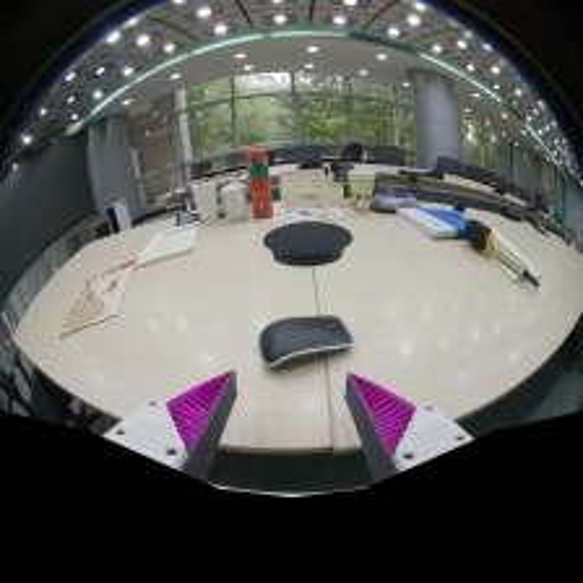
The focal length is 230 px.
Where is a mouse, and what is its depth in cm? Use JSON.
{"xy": [287, 342], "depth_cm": 25.1}
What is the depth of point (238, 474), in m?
0.767
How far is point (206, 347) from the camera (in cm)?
28.0
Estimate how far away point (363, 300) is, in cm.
33.5
